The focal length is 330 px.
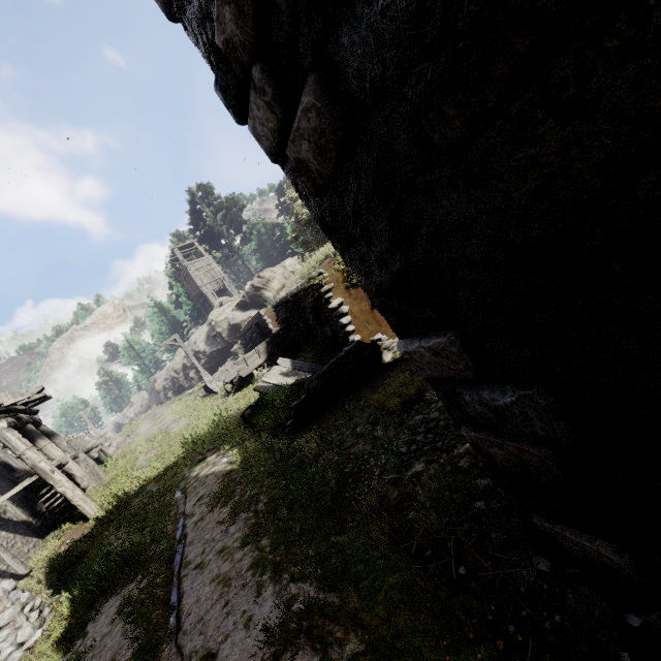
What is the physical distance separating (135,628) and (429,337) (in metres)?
5.93

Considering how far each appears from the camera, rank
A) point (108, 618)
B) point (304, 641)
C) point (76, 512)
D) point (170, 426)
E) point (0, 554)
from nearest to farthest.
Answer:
point (304, 641) < point (108, 618) < point (0, 554) < point (76, 512) < point (170, 426)

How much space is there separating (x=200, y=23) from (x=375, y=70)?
1.66m

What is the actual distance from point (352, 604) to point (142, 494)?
31.2 ft

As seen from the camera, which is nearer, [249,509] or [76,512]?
[249,509]

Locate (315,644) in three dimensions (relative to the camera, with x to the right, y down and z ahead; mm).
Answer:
(-137, 2886, 3033)

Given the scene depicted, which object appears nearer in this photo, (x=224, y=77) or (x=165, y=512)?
(x=224, y=77)

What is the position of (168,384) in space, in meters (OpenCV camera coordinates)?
(-19.65, 6.59, 40.19)

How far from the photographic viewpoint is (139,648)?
4242mm

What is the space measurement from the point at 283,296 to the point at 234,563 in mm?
10577

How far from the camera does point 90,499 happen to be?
36.8 feet

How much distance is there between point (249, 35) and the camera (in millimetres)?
1948

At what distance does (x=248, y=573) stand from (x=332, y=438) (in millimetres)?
2616

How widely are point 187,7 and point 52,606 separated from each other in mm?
10540

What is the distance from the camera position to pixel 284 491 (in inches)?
221

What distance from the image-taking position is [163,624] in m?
4.52

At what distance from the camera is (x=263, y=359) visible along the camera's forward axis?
1698 centimetres

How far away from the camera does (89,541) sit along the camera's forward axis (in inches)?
357

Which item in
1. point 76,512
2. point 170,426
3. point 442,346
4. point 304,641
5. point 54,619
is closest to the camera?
point 442,346

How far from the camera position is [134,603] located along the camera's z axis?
5.13m

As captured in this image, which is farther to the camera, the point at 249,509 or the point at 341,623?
the point at 249,509

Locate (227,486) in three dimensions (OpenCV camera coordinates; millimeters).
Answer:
(-2215, 3373, 7125)

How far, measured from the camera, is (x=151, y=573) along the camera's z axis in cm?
581
